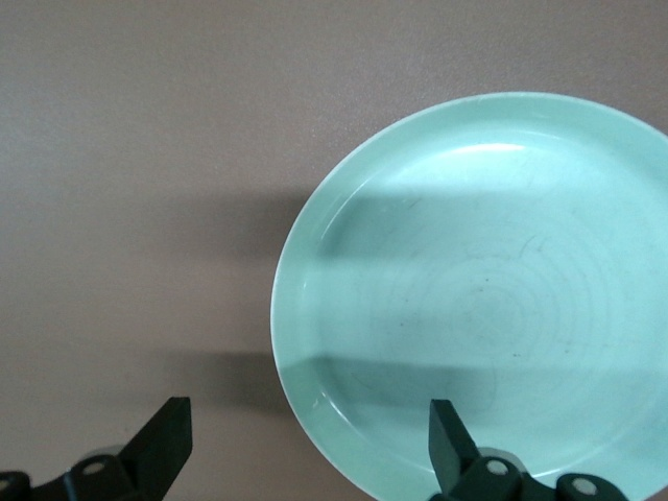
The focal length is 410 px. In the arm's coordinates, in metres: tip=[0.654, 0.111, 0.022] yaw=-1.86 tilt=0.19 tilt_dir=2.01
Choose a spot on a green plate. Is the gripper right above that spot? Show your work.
Green plate: at (476, 261)
Going straight down, the gripper lands at: (321, 381)
Error right in the picture ≈ 0.067 m
Error up in the picture ≈ 0.055 m
Picture right, in the arm's axes = (cos(yaw), sin(yaw)) = (cos(-1.86), sin(-1.86)) = (-0.285, -0.958)
Picture up, in the arm's axes = (-sin(yaw), cos(yaw)) = (0.958, -0.285)
Move = error right × picture right + error up × picture up = 0.067 × (-0.285, -0.958) + 0.055 × (0.958, -0.285) = (0.034, -0.080) m
Target = tip + move = (0.654, 0.111) + (0.034, -0.080) = (0.688, 0.031) m
Length of the move = √(0.034² + (-0.080)²) = 0.087 m
Lined up (within 0.02 m)? 0.087 ≥ 0.02, so no
